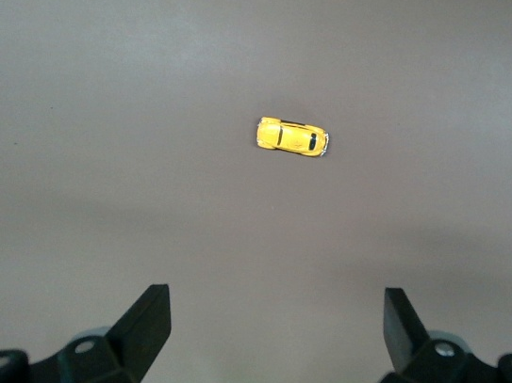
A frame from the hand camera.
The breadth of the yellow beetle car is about 0.044 m.
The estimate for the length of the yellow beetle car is 0.107 m.
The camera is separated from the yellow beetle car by 0.543 m.
